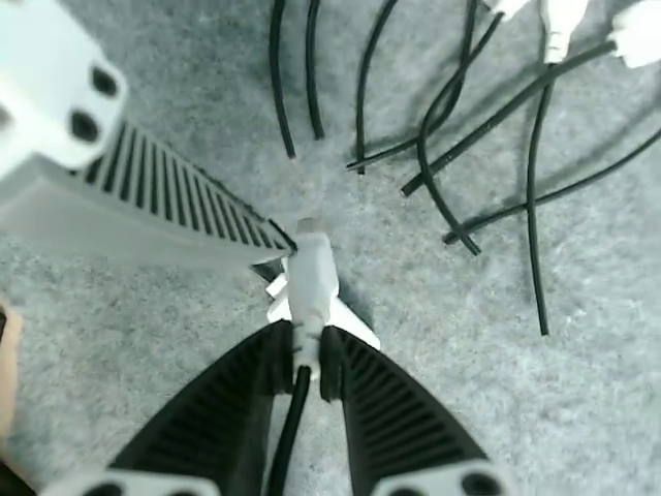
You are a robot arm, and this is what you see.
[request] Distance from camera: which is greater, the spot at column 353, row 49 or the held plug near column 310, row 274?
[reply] Out of the spot at column 353, row 49 and the held plug near column 310, row 274, the one further from the camera is the spot at column 353, row 49.
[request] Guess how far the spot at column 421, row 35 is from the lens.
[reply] The spot at column 421, row 35 sits 9.3 in from the camera.
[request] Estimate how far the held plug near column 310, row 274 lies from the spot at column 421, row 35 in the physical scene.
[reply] The vector from the spot at column 421, row 35 to the held plug near column 310, row 274 has a length of 6.4 in.
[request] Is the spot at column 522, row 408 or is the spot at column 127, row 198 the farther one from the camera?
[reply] In terms of distance to the camera, between the spot at column 522, row 408 and the spot at column 127, row 198 the larger belongs to the spot at column 522, row 408.
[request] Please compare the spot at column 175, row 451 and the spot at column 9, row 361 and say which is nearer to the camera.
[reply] Of the two, the spot at column 175, row 451 and the spot at column 9, row 361, the one nearest the camera is the spot at column 175, row 451.
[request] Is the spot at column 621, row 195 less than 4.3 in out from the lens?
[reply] Nope
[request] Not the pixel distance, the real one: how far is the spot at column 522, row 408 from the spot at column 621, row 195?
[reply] The 3D distance between the spot at column 522, row 408 and the spot at column 621, row 195 comes to 4.8 in.
